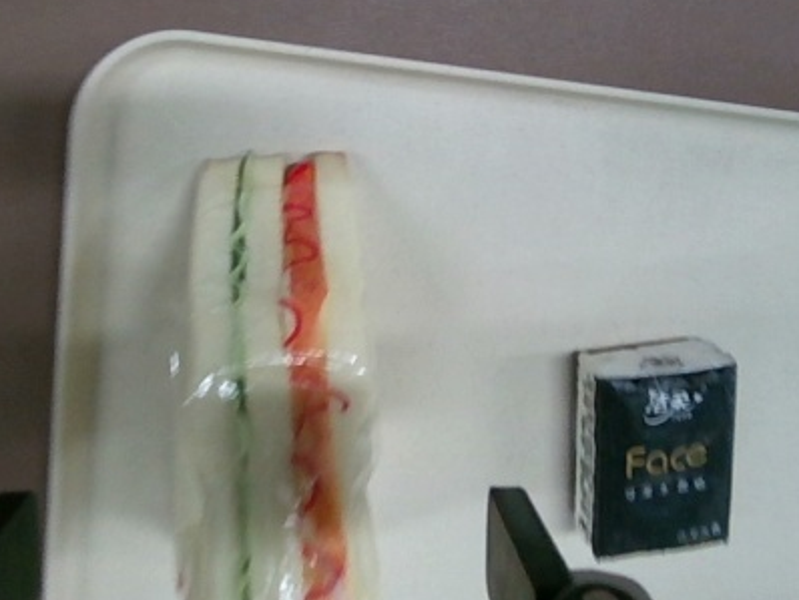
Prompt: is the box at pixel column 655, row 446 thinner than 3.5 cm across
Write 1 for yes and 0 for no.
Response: 0

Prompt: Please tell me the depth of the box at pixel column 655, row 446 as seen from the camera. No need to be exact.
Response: 27 cm

